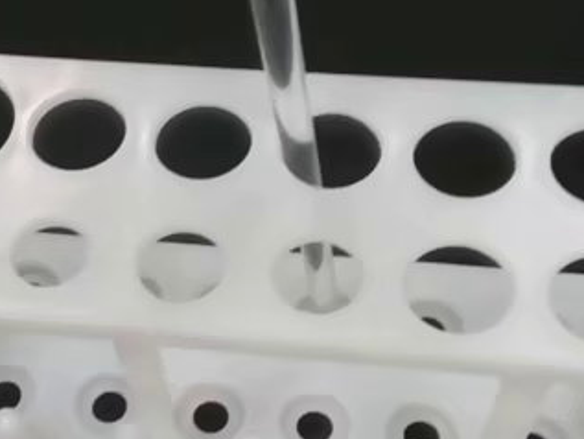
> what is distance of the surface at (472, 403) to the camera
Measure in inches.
It's about 11.9 inches away.
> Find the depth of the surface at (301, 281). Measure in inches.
Close to 9.4 inches.
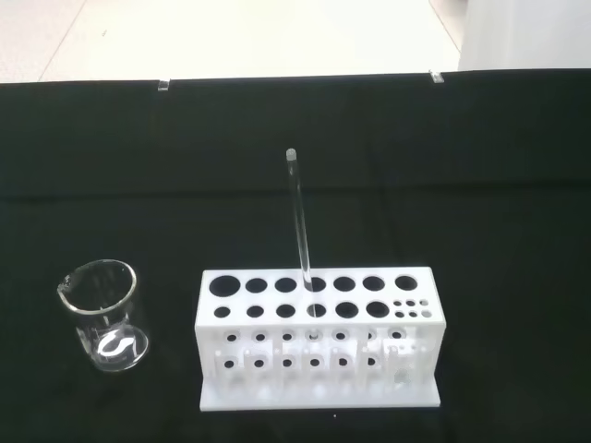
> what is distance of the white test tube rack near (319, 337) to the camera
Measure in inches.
It's about 20.7 inches away.
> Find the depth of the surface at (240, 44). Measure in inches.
Close to 106.5 inches.
